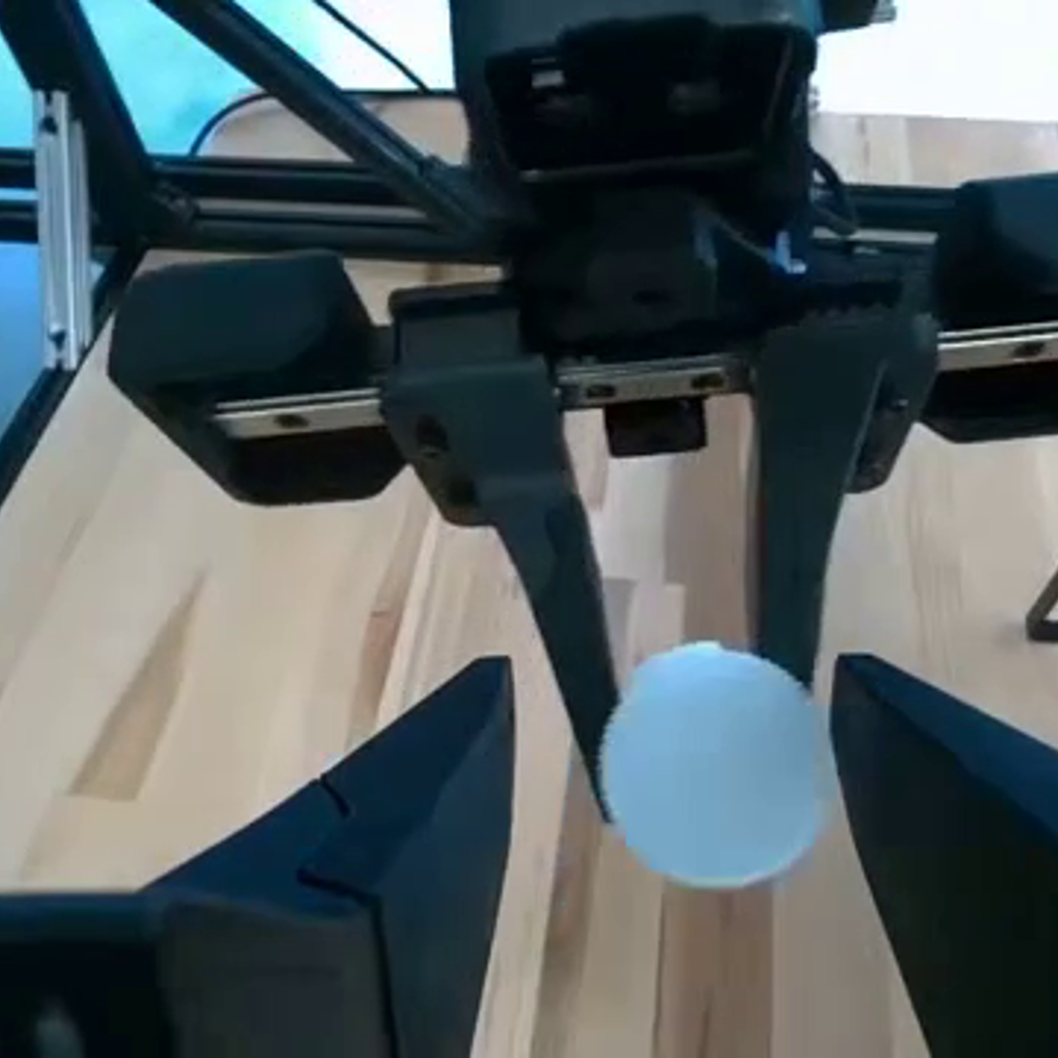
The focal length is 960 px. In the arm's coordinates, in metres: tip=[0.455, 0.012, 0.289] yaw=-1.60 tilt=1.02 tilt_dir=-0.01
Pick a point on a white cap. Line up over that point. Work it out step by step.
White cap: at (709, 771)
Spot straight below the gripper: (680, 784)
Gap right in the picture ≈ 0.004 m
Gap up in the picture ≈ 0.002 m
Picture right, in the arm's axes = (cos(yaw), sin(yaw)) = (cos(-1.60), sin(-1.60)) = (-0.029, -1.000)
Picture up, in the arm's axes = (-sin(yaw), cos(yaw)) = (1.000, -0.029)
Move = gap right * picture right + gap up * picture up = 0.004 * (-0.029, -1.000) + 0.002 * (1.000, -0.029) = (0.002, -0.004) m
Target = tip + move = (0.455, 0.012) + (0.002, -0.004) = (0.457, 0.008) m
Length of the move = sqrt(0.002^2 + (-0.004)^2) = 0.004 m
Already lined up (within 0.02 m)? 0.004 < 0.02, so yes
